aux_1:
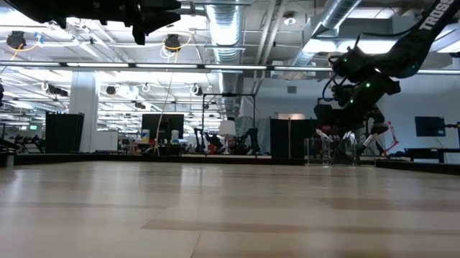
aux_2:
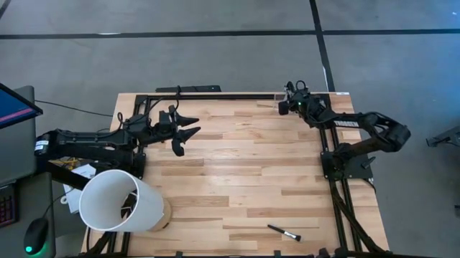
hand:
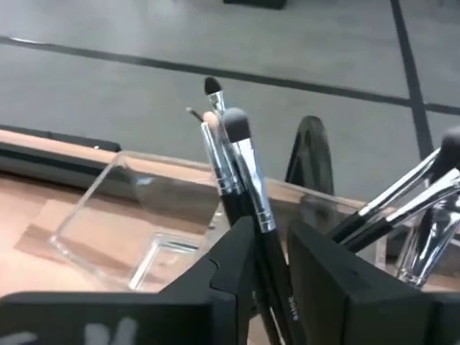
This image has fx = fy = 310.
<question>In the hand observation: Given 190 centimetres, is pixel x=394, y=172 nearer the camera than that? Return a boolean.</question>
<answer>True</answer>
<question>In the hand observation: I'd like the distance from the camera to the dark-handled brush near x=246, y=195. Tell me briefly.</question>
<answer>12.1 centimetres.</answer>
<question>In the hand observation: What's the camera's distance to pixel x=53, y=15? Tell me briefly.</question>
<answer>Pixel x=53, y=15 sits about 215.3 centimetres away.</answer>
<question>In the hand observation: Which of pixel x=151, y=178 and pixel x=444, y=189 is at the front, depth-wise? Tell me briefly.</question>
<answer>It's pixel x=444, y=189.</answer>
